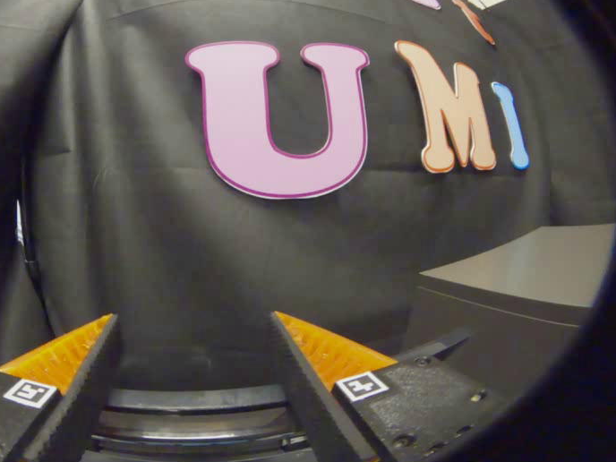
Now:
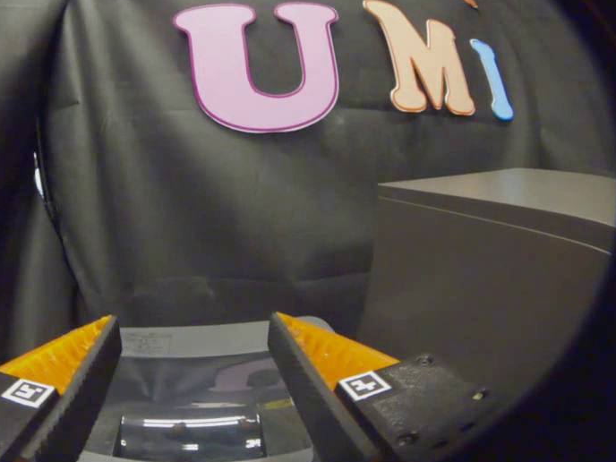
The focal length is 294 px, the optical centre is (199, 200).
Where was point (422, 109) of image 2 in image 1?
[449, 169]
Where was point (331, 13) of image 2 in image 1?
[362, 58]
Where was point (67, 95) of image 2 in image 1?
[58, 140]
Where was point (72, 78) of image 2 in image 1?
[65, 119]
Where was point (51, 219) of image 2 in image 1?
[32, 280]
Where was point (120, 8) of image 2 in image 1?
[127, 38]
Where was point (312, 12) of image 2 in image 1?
[342, 56]
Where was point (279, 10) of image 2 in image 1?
[306, 52]
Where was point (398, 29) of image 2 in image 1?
[429, 76]
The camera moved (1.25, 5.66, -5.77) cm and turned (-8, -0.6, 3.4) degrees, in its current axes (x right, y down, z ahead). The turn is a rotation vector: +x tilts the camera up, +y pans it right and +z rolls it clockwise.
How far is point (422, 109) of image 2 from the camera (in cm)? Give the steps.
In image 1: (449, 169)
Lens distortion: too large to triangulate
Depth by eye: about 41.3 cm
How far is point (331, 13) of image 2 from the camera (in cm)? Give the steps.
In image 1: (362, 58)
Lens distortion: too large to triangulate
Depth by eye: about 38.4 cm
